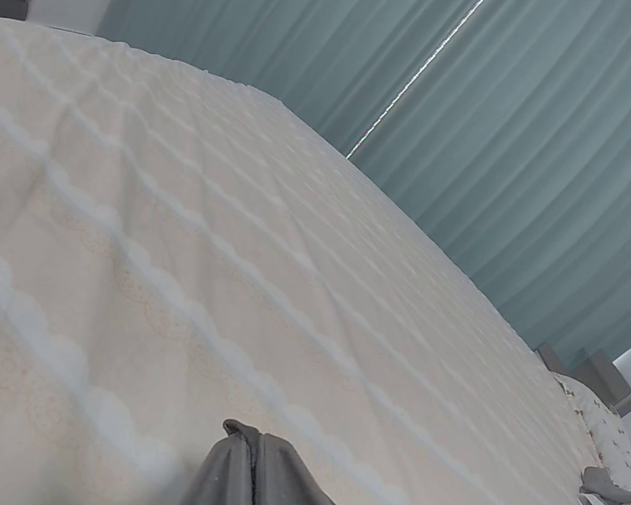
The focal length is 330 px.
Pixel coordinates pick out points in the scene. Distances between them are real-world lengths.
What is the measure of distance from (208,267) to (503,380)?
603 millimetres

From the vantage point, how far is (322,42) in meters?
1.400

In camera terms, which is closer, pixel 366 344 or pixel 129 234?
pixel 129 234

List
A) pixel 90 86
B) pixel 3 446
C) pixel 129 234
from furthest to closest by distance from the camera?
pixel 90 86 → pixel 129 234 → pixel 3 446

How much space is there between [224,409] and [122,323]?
0.219 ft

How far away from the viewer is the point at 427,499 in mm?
207

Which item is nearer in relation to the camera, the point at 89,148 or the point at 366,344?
the point at 89,148

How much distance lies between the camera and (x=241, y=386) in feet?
0.554

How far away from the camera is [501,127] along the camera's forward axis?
132.1cm

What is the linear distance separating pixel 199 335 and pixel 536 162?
1.598 meters

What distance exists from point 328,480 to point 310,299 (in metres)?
0.151

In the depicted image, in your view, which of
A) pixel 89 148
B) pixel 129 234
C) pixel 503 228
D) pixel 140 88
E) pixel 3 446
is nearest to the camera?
pixel 3 446

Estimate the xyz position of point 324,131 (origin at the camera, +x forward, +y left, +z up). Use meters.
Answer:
(1.522, -0.050, 0.559)

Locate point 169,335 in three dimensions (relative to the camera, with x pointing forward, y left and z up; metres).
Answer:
(0.159, 0.075, -0.043)

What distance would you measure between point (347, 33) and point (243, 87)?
76.1 cm

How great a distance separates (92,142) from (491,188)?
1.532 meters

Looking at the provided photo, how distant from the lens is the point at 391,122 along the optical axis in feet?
4.721

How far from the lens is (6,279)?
0.357 ft

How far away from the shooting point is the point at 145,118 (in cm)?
32.7

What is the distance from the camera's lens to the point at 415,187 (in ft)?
4.897

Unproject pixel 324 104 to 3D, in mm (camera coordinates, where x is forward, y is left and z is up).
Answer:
(1485, -55, 682)

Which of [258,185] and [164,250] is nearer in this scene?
[164,250]

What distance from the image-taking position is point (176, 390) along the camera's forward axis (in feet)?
0.458
